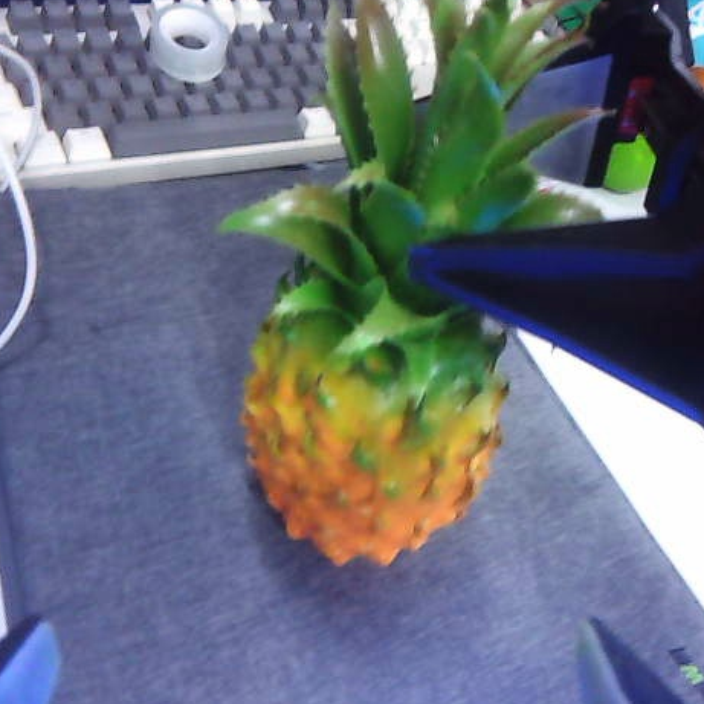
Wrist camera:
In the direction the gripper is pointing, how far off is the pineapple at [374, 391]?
116 millimeters
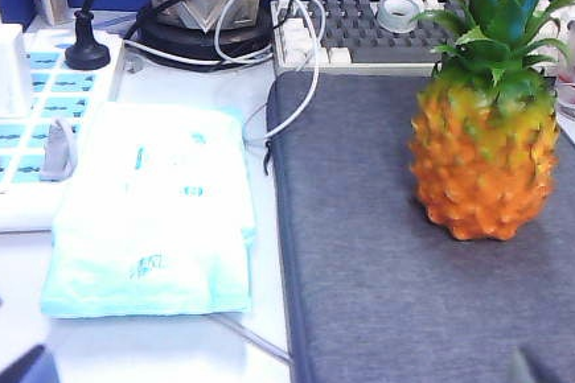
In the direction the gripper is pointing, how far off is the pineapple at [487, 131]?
260 millimeters
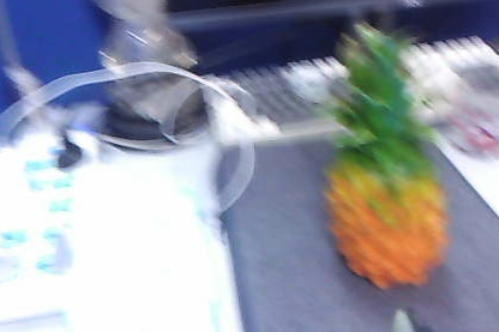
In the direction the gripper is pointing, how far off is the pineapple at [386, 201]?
278 millimeters
